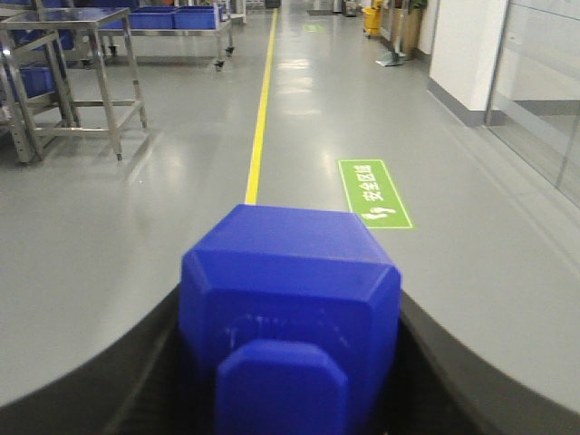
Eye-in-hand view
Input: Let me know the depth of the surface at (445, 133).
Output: 3.07 m
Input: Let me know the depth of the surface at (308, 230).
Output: 0.11 m
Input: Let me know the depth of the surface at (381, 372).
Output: 0.09 m
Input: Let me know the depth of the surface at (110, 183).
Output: 2.43 m
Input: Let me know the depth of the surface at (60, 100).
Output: 3.06 m
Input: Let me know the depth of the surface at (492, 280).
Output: 1.71 m
